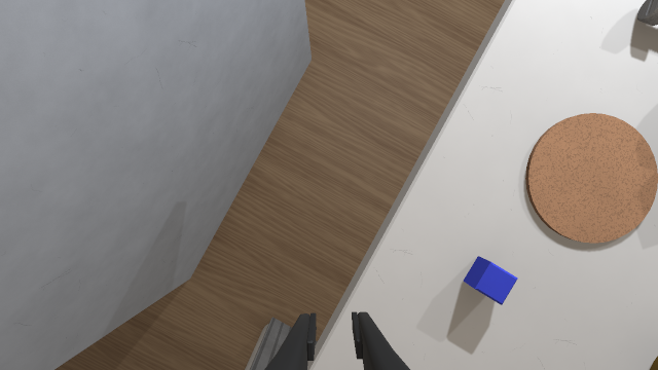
The cube @ column 490, row 280 has a depth from the camera of 24.1 centimeters.
The point at column 646, row 136 appears at a camera distance of 26.6 centimeters.
From the viewpoint of this photo, the point at column 441, row 326 is 26.4 centimeters away.
